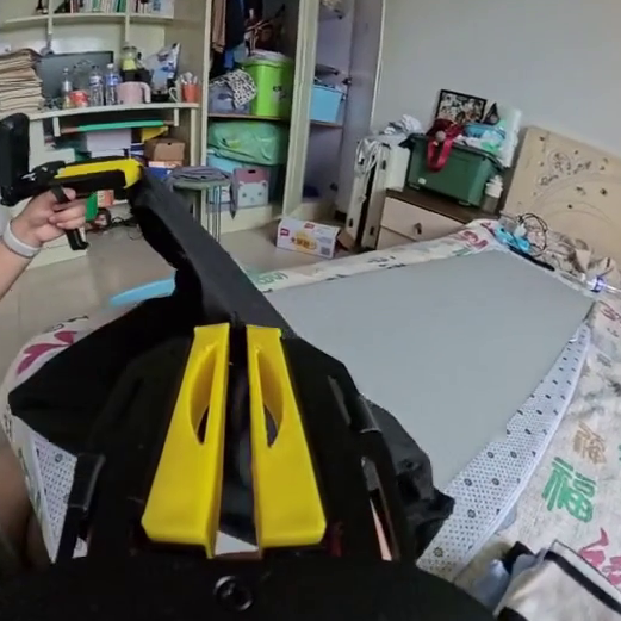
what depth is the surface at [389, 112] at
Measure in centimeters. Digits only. 243.8
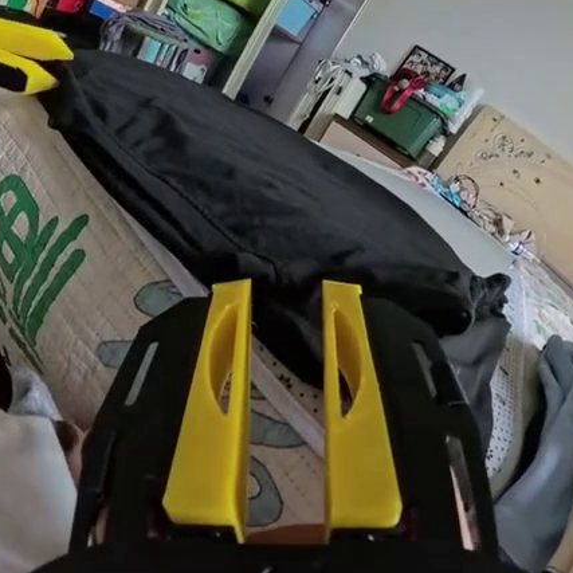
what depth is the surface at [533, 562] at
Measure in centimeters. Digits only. 15.4
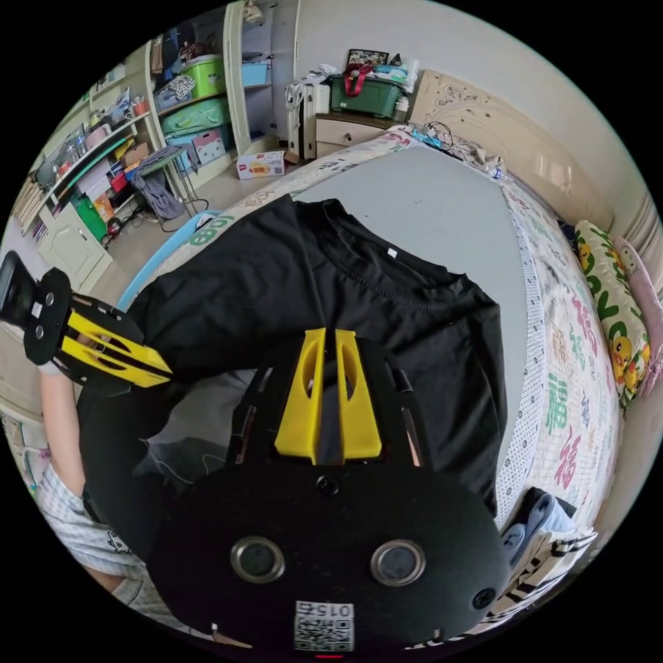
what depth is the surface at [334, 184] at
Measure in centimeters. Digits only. 35.5
